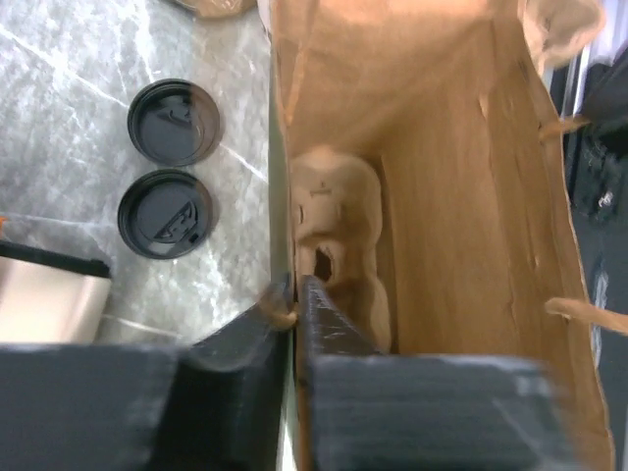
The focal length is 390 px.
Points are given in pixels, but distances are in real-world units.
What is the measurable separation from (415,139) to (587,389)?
7.47 inches

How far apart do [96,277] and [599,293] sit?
539mm

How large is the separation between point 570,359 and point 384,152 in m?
0.228

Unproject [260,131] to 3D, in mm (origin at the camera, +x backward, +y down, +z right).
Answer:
(-420, -116, -57)

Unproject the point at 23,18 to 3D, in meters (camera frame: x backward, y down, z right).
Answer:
(-0.404, -0.233, -0.307)

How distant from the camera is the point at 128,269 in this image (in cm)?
37.9

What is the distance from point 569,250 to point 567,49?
38.6cm

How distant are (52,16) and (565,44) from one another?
56.8cm

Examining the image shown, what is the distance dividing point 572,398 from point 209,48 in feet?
1.467

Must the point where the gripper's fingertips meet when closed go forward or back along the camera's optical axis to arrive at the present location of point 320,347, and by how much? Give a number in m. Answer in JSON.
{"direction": "back", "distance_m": 0.070}

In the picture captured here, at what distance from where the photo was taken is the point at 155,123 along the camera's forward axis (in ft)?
1.308

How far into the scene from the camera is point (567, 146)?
1.487 ft

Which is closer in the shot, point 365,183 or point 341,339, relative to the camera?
point 341,339

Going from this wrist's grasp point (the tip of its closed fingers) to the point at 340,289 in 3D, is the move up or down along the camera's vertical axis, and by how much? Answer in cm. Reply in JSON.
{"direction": "down", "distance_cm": 3.2}

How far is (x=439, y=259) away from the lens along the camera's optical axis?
0.872 feet

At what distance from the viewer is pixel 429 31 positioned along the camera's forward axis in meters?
0.198

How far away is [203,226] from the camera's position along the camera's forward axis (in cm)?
39.0

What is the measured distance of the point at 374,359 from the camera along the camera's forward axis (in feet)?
0.112

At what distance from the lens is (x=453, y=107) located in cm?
23.1

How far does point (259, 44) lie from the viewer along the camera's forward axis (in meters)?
0.435

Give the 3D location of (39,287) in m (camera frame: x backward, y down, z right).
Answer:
(-0.342, 0.045, -0.246)

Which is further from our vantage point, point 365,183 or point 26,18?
point 26,18

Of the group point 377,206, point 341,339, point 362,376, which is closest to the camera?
point 362,376

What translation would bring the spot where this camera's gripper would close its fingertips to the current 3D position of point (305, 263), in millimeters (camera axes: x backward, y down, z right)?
(-215, 6, -1)

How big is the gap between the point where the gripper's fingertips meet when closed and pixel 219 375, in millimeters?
108

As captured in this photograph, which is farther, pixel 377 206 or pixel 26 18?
pixel 26 18

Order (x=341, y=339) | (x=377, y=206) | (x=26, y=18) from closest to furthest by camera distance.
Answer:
(x=341, y=339), (x=377, y=206), (x=26, y=18)
